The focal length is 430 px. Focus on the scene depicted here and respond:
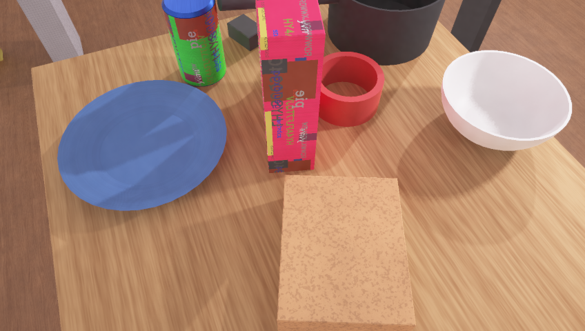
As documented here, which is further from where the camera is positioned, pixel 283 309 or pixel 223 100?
pixel 223 100

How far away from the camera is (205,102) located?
56.8cm

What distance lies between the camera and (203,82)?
0.60 m

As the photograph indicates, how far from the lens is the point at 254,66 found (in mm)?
634

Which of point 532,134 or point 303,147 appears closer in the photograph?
point 303,147

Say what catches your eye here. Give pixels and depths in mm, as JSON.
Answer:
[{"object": "bowl", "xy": [504, 100], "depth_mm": 586}, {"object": "plate", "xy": [141, 145], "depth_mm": 544}, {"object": "box", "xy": [343, 256], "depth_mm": 410}]

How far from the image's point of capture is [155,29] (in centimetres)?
199.6

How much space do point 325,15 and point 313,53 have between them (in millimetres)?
364

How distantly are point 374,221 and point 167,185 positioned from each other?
0.24m

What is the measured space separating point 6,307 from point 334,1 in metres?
1.30

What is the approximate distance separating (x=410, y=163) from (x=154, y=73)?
1.263 ft

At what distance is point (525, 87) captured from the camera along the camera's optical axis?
1.877 ft

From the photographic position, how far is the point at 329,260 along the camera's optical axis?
1.339 feet

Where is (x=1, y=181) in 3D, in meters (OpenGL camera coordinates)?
(-1.037, -0.055, -1.513)

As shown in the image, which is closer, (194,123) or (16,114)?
(194,123)

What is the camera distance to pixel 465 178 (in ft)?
1.71

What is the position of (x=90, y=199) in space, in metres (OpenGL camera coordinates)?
(-0.227, -0.038, -0.479)

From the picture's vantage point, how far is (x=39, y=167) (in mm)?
1548
